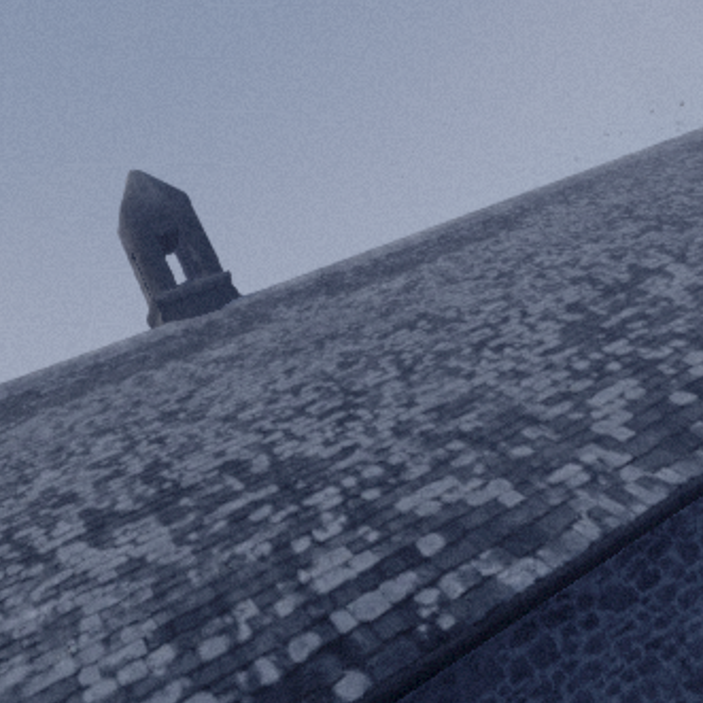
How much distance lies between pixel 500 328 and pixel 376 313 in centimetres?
253

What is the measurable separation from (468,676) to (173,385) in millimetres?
7123

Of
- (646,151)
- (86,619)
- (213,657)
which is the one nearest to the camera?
(213,657)

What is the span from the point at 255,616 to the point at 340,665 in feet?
3.59

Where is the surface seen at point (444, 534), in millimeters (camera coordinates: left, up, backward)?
(-1021, -2076, -8554)

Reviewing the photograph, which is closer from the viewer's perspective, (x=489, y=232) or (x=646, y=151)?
(x=489, y=232)

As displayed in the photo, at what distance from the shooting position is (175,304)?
1440 cm

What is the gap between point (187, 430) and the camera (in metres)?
11.0

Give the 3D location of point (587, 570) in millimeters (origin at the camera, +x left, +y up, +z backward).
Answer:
(-2457, -2279, -8100)

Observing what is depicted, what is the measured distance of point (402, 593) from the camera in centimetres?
788

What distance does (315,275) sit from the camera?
1570 cm

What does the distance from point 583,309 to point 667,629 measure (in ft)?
19.8

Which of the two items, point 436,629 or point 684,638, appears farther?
point 684,638

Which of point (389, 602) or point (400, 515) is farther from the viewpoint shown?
point (400, 515)

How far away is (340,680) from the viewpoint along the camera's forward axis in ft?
23.2

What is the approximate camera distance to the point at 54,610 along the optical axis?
7.98 meters

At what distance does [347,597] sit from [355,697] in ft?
3.72

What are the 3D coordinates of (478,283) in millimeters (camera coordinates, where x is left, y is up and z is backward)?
(-2572, 1509, -14621)

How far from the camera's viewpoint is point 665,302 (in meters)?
12.8

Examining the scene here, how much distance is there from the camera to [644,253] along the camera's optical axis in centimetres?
1470

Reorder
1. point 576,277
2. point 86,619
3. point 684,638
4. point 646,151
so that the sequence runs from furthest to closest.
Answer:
1. point 646,151
2. point 576,277
3. point 684,638
4. point 86,619

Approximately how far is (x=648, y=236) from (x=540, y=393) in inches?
259

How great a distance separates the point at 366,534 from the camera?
864cm
